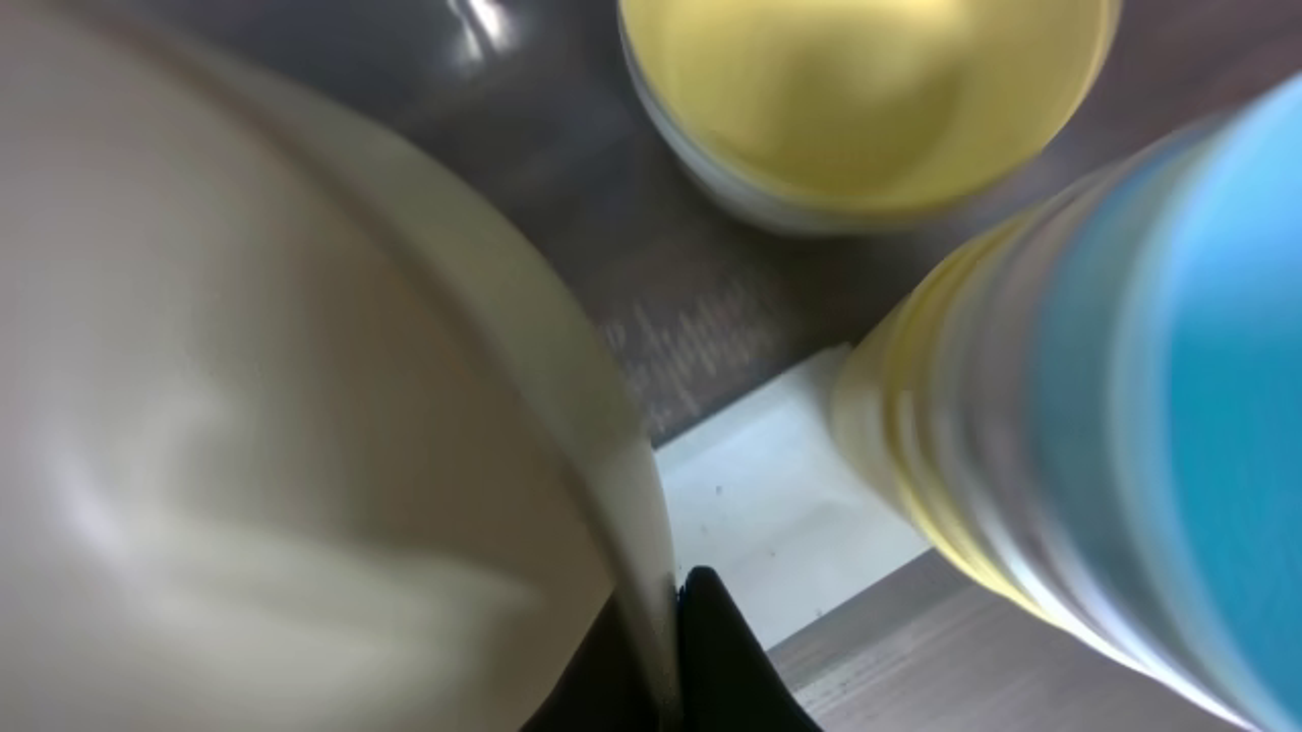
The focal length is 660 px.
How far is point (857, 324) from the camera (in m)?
0.22
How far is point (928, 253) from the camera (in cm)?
22.1
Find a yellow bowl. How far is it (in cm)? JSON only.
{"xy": [869, 104], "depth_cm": 21.0}
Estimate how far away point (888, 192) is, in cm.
20.0
